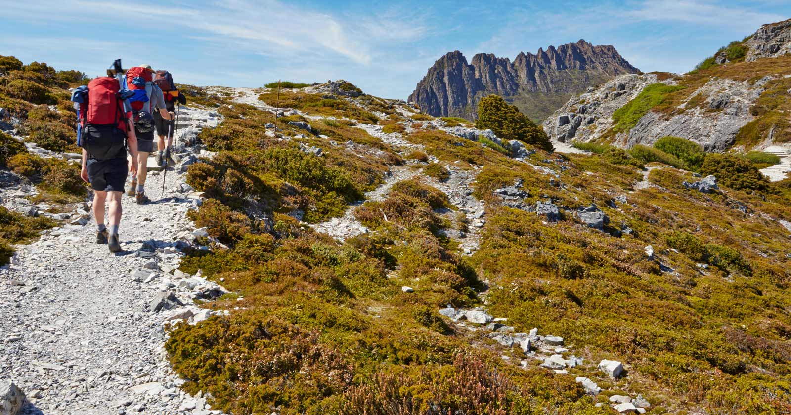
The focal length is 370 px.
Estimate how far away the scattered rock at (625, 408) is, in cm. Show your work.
Edge pixels: (614, 408), (635, 406)
Physical size ≈ 33.4 cm
Apparent size = √((635 - 614)² + (408 - 406)²) = 21 px
Distance = focal length · physical size / apparent size = 370 · 33.4 / 21 = 588.5 cm
